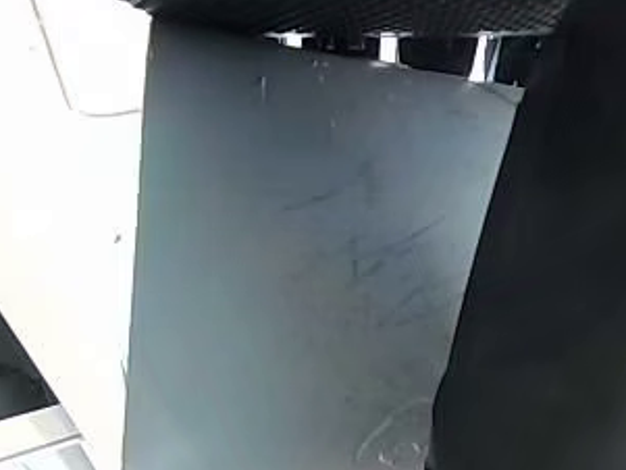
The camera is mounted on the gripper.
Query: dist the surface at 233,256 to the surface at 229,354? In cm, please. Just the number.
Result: 1.3
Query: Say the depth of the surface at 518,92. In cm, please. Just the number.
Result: 8.9
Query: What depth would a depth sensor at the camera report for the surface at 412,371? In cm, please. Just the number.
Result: 8.9
